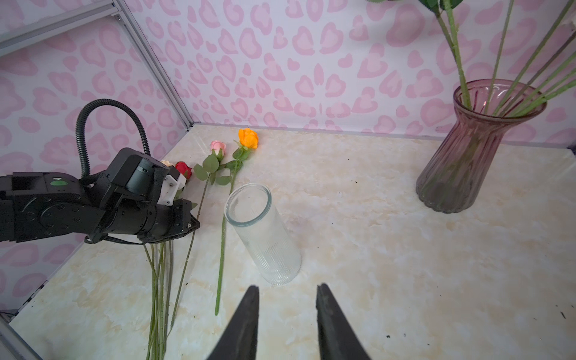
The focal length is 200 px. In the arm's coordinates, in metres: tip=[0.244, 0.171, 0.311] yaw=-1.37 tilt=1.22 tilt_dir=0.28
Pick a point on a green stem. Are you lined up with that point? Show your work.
Green stem: at (513, 88)
Spot straight below the gripper: (325, 352)
Offset right in the picture ~ 0.311 m
Offset up in the picture ~ 0.250 m
Picture right, in the arm's axes = (cos(yaw), sin(yaw)) = (cos(-1.37), sin(-1.37)) = (0.199, -0.980)
Picture up, in the arm's axes = (-sin(yaw), cos(yaw)) = (0.980, 0.199)
Move = offset right * picture right + offset up * picture up = 0.311 * (0.199, -0.980) + 0.250 * (0.980, 0.199) = (0.307, -0.255) m
Goal = tip + move = (0.244, 0.171) + (0.307, -0.255) = (0.551, -0.084) m
Distance to move = sqrt(0.307**2 + (-0.255)**2) = 0.399 m
Lined up (within 0.02 m)? 0.399 >= 0.02, so no
